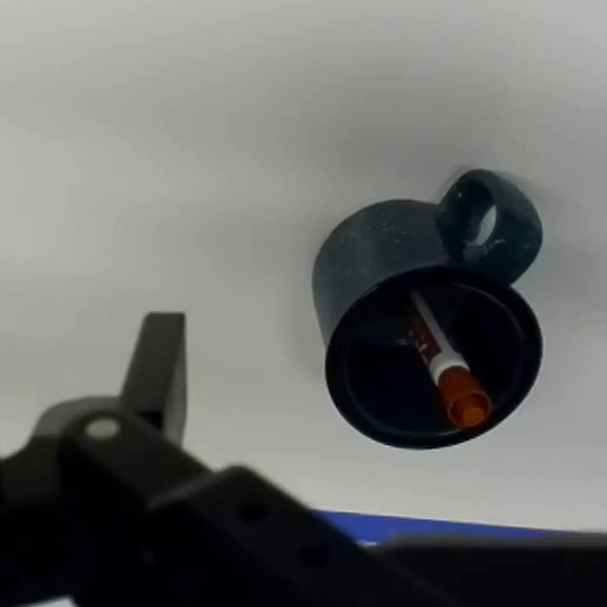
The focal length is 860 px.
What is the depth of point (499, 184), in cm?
41.4
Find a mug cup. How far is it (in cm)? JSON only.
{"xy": [379, 291], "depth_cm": 38.8}
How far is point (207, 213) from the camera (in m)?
0.460
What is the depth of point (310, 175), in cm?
45.3
